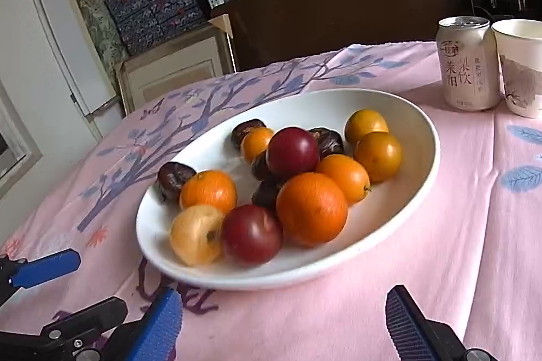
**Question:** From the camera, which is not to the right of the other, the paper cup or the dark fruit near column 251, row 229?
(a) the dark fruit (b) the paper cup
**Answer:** (a)

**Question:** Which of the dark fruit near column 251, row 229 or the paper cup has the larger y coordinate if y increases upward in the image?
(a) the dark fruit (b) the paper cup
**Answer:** (b)

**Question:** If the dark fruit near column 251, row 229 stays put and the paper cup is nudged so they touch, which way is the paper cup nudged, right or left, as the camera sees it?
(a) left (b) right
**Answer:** (a)

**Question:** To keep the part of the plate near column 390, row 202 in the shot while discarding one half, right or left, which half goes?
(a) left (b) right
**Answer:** (a)

